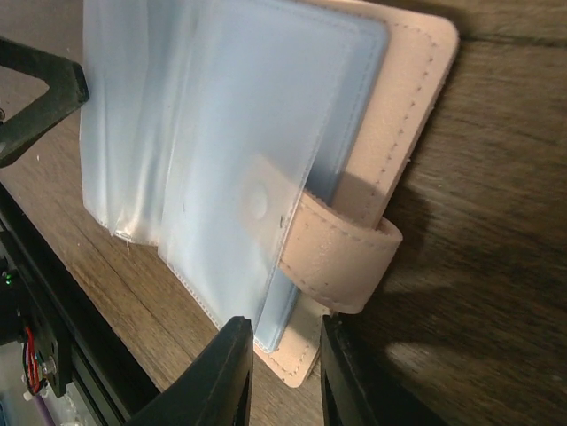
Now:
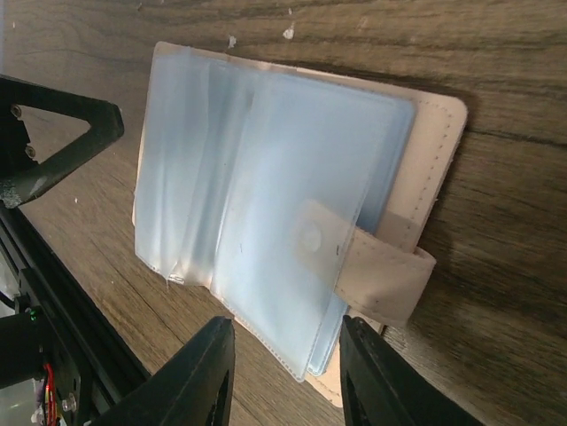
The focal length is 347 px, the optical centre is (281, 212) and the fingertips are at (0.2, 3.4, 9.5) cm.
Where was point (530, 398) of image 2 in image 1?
[515, 380]
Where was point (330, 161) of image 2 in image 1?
[279, 104]
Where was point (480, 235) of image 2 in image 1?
[464, 180]
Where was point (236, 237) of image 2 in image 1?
[180, 193]
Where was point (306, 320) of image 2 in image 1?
[251, 294]
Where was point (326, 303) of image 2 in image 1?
[270, 279]
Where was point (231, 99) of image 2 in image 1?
[176, 24]
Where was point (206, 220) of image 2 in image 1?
[154, 172]
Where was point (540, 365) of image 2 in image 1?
[530, 342]
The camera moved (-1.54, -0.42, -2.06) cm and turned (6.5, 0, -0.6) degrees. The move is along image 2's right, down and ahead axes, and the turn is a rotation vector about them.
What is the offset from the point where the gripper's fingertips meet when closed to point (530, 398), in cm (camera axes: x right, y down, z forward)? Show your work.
In image 1: (515, 380)
Lens distortion: small
Corrected for the turn = (515, 380) rotated by (-6.5, 0, 0.6) degrees = (528, 434)
Disparity in y = 434 - 398 = 36 px
Pixels from centre = 434 - 212 = 222 px
Depth = (focal length * move down - pixels from centre * move ahead) / disparity = (347 * (-0.42) - 222 * (-2.06)) / 36 = (-145.74 - (-457.32)) / 36 = 311.58 / 36 = 8.7 cm
Right of the camera = (x - centre x) * depth / focal length = (530 - 281) * 8.7 / 347 = 6.2 cm
Down from the camera = (y - centre y) * depth / focal length = (398 - 212) * 8.7 / 347 = 4.7 cm
From the fingertips = (right, down, depth) - fingertips = (6.2, 4.7, 8.7) - (0.2, 3.4, 9.5) = (6.0, 1.3, -0.8) cm
If I closed now, would that point be between the fingertips? no
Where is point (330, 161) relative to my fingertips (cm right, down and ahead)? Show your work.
In image 1: (279, 104)
Lens distortion: small
Corrected for the turn = (279, 104) rotated by (-6.5, 0, 0.6) degrees = (280, 146)
Disparity in x = 280 - 330 = -50 px
Pixels from centre = 280 - 281 = -1 px
Depth = (focal length * move right - pixels from centre * move ahead) / disparity = (347 * (-1.54) - (-1) * (-2.06)) / (-50) = (-534.38 - 2.06) / (-50) = -536.44 / (-50) = 10.7 cm
Right of the camera = (x - centre x) * depth / focal length = (330 - 281) * 10.7 / 347 = 1.5 cm
Down from the camera = (y - centre y) * depth / focal length = (161 - 212) * 10.7 / 347 = -1.6 cm
From the fingertips = (right, down, depth) - fingertips = (1.5, -1.6, 10.7) - (0.2, 3.4, 9.5) = (1.3, -5.0, 1.2) cm
If I closed now, would that point be between the fingertips? no
